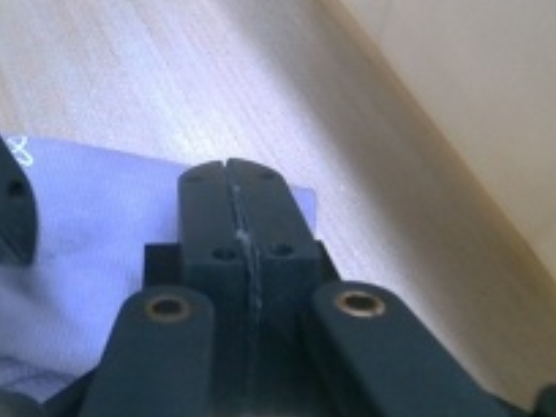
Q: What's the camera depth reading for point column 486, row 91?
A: About 12.2 cm.
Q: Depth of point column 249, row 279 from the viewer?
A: About 6.5 cm.
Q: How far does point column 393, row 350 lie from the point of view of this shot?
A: About 5.9 cm.
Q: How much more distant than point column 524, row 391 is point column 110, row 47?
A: About 2.9 cm.
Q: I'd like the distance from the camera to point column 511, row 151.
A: About 12.4 cm.
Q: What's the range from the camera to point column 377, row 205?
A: About 14.1 cm.
